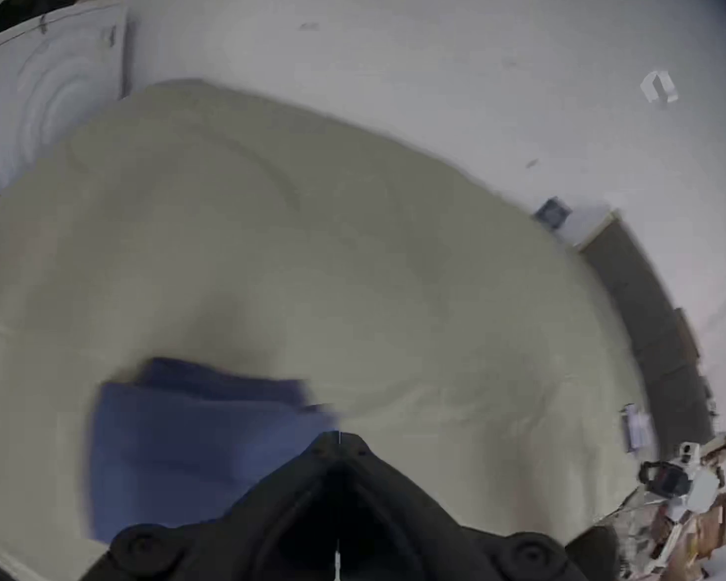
Estimate the camera's range to pixel (294, 434). 23.8 centimeters
Depth estimate for pixel (132, 132), please. 41.4 centimeters
What's the z-distance of pixel (252, 253) from the camera? 35.1 centimeters
Which has the larger distance to the camera, pixel (470, 194) or pixel (290, 181)? pixel (470, 194)
